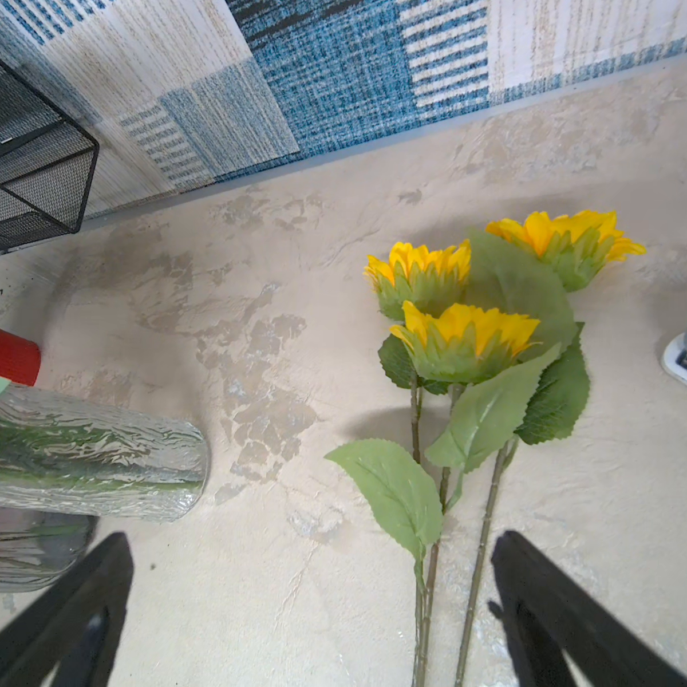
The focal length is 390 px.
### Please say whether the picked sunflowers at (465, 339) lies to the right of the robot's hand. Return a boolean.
True

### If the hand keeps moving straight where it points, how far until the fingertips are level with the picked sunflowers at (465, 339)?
5.5 inches

